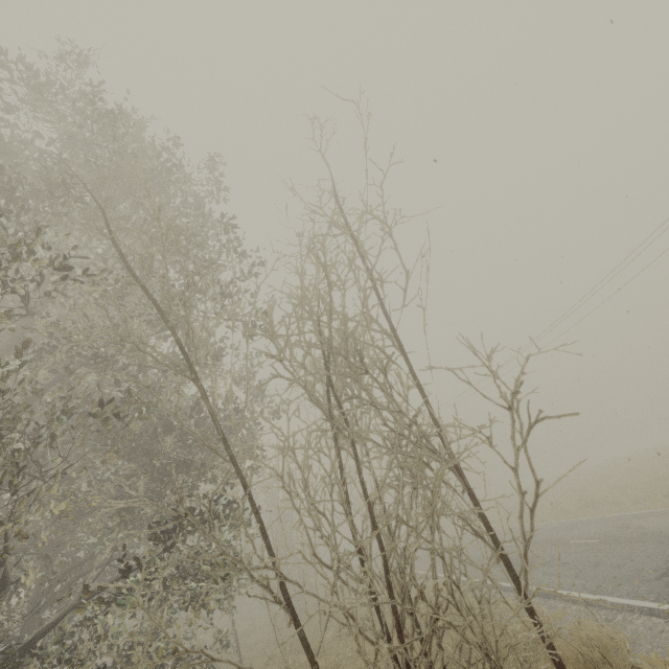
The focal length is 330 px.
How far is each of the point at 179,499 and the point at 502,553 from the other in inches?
172

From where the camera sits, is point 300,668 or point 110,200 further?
point 300,668

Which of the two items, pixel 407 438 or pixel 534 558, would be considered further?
pixel 534 558

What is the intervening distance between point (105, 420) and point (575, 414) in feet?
23.4

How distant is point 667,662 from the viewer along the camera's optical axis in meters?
5.30

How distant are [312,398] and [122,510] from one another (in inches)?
258

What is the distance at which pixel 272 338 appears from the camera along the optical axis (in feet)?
18.1

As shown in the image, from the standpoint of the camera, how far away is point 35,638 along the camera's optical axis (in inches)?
244

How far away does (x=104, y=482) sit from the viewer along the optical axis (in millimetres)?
8906

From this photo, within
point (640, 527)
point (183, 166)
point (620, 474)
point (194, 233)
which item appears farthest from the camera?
point (620, 474)

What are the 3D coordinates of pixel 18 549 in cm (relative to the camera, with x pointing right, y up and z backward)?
(-866, -589, -916)

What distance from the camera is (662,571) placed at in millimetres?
8430

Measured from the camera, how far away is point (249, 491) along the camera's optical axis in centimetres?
502

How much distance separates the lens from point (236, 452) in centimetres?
1051

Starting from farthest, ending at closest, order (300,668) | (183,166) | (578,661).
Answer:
(300,668), (183,166), (578,661)

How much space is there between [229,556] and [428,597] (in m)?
13.2

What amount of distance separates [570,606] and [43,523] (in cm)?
1446

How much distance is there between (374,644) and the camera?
4.32m

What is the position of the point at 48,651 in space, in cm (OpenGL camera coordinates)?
(-551, -612, -645)

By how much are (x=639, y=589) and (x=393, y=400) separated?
29.1ft

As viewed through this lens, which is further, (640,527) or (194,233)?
(640,527)
